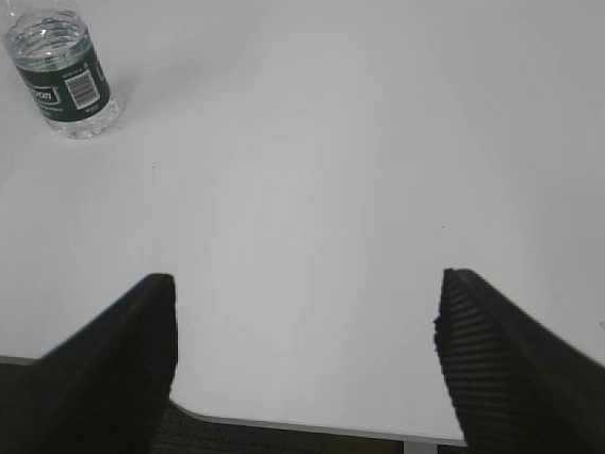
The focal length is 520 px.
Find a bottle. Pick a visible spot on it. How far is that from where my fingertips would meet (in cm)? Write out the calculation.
Where the fingertips would meet: at (311, 310), depth ≈ 12.1 cm
Bottle: at (58, 66), depth ≈ 37.7 cm
Forward = object depth - fingertip depth = 37.7 - 12.1 = 25.6 cm
Right of the fingertips ≈ -18.4 cm
Down from the fingertips ≈ -12.2 cm
Total distance = sqrt(forward^2 + right^2 + down^2) = sqrt(25.6^2 + (-18.4)^2 + (-12.2)^2) = 33.8 cm
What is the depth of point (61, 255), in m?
0.377
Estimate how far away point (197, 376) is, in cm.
33.4
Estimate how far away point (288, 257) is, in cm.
38.6
